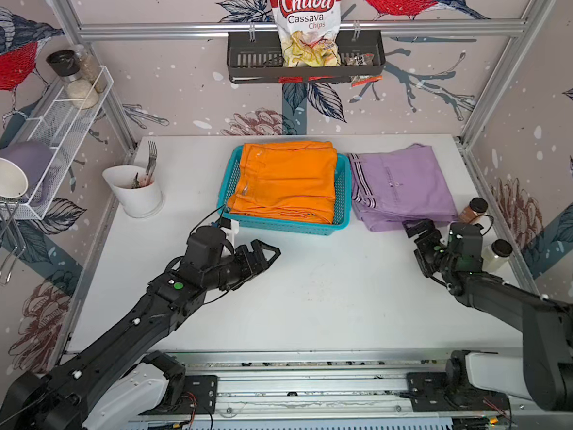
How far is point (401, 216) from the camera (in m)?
1.032
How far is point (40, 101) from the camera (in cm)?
83.1
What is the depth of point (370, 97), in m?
1.182
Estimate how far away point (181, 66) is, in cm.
108.2
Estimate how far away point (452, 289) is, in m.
0.687
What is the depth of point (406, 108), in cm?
121.0
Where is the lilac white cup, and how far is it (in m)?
(13, 173), 0.619 m
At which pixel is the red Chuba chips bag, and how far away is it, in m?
(310, 29), 0.851 m
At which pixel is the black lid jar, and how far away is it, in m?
(67, 69), 0.795 m
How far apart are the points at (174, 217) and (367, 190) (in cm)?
58.1
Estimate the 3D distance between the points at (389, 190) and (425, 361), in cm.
45.0
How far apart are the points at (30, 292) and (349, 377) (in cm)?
74.6
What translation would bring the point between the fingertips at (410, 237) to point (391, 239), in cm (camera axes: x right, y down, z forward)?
-2.7, 2.2, 7.0
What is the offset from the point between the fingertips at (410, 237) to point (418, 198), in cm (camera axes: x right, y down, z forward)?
6.7, -9.2, 11.3
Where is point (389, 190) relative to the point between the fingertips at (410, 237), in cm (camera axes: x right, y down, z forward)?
-1.8, -11.5, 12.2
